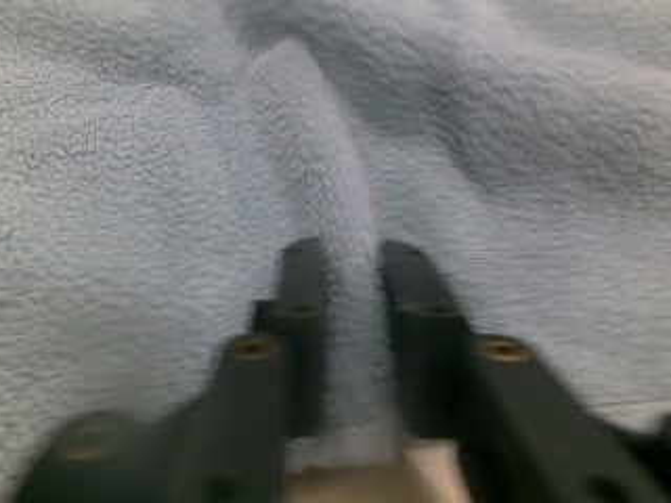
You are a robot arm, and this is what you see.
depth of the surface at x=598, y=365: 4 in
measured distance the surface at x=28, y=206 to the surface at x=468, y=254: 5 in
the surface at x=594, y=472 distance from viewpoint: 2 in
